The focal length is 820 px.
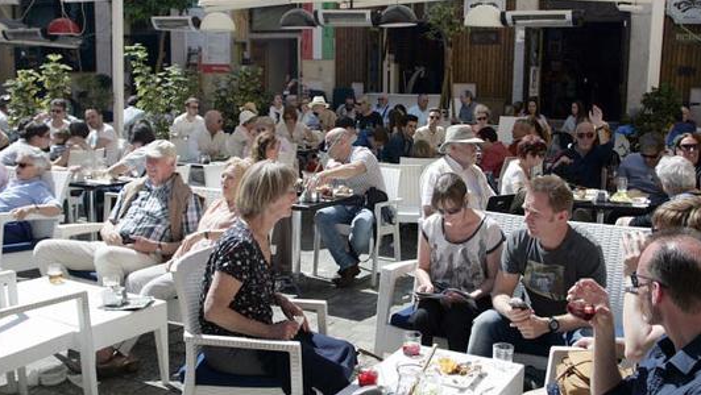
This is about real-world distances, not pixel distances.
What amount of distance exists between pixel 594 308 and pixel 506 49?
15.4 metres

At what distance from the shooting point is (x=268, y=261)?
382 centimetres

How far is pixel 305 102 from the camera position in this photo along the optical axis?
15.2 m

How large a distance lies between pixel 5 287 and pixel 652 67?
19.8ft

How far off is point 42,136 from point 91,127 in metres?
3.10

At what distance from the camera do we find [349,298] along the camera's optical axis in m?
6.61

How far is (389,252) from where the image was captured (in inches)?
323

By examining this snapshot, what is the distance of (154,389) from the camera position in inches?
183

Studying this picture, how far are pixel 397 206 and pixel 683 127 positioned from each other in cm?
401

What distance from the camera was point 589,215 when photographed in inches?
284

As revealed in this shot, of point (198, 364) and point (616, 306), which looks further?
point (616, 306)

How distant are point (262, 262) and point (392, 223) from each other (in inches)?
153

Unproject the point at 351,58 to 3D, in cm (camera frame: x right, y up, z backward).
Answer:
(2, 327, -1955)

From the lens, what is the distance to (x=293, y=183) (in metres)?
3.84

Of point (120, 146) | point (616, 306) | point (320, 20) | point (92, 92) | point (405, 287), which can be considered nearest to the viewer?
point (616, 306)

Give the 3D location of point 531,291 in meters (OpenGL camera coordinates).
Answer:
(0.92, -0.48, -4.15)

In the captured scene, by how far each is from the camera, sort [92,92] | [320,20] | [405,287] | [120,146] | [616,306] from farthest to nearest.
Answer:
[92,92] → [320,20] → [120,146] → [405,287] → [616,306]

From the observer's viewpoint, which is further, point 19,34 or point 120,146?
point 19,34

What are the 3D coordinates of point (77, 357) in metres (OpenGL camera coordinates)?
(-1.69, -0.99, -5.06)

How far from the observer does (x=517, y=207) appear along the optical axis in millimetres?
6168

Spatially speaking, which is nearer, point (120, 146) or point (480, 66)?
point (120, 146)

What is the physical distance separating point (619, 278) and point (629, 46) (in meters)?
13.4

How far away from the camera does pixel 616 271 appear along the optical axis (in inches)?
175
